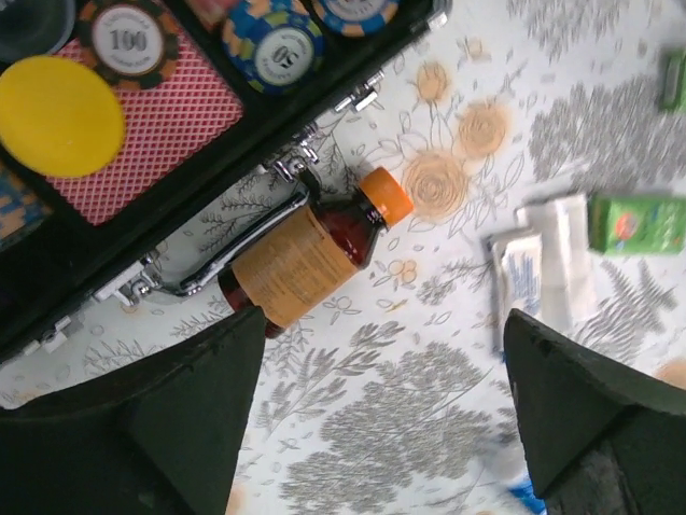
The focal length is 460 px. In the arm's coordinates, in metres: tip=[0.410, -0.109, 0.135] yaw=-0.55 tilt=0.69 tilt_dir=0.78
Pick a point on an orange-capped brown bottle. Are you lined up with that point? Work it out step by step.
Orange-capped brown bottle: at (285, 275)
Going straight down, the gripper lands at: (352, 267)
Offset right in the picture ≈ -0.032 m
Offset up in the picture ≈ -0.002 m
Picture right, in the arm's axes = (cos(yaw), sin(yaw)) = (cos(-0.55), sin(-0.55)) = (0.853, -0.523)
Picture up, in the arm's axes = (-sin(yaw), cos(yaw)) = (0.523, 0.853)
Move = offset right * picture right + offset up * picture up = -0.032 * (0.853, -0.523) + (-0.002) * (0.523, 0.853) = (-0.028, 0.015) m
New position = tip + move = (0.410, -0.109) + (-0.028, 0.015) = (0.382, -0.094) m
Distance to move = sqrt((-0.028)^2 + 0.015^2) = 0.032 m
Lined up (within 0.02 m)? 0.032 >= 0.02, so no
